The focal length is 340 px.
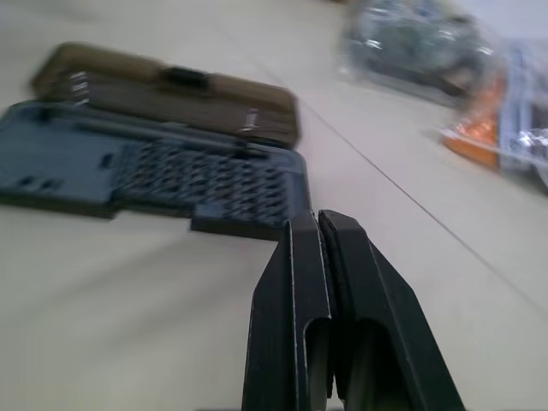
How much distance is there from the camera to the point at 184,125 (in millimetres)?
281

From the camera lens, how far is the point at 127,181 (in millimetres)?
216

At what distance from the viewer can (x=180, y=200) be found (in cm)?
21.8

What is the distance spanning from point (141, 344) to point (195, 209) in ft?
0.279

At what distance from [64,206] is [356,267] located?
7.68 inches

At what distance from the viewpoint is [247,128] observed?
0.299m

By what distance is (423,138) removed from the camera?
383 mm

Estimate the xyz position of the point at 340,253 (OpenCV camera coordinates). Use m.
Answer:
(0.014, 0.010, 0.069)

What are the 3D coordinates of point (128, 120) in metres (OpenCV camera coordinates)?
(-0.103, -0.061, 0.244)

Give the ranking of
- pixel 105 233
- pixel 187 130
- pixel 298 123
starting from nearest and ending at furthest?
1. pixel 105 233
2. pixel 187 130
3. pixel 298 123

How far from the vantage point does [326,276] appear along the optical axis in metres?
0.067

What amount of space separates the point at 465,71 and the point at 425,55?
0.052 m

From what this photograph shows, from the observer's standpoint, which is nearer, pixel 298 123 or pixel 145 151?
pixel 145 151

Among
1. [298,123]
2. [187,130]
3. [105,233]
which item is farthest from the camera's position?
[298,123]

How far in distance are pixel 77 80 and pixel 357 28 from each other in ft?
1.025

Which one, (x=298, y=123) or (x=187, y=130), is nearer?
(x=187, y=130)

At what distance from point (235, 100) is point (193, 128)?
0.060 metres

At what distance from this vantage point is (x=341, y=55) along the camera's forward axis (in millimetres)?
414

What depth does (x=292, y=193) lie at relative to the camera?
0.812ft

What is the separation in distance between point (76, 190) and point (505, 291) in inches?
12.51

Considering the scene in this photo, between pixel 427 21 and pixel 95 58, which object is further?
pixel 427 21

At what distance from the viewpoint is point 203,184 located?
0.230 metres

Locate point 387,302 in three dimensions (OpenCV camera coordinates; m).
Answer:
(0.021, 0.018, 0.060)
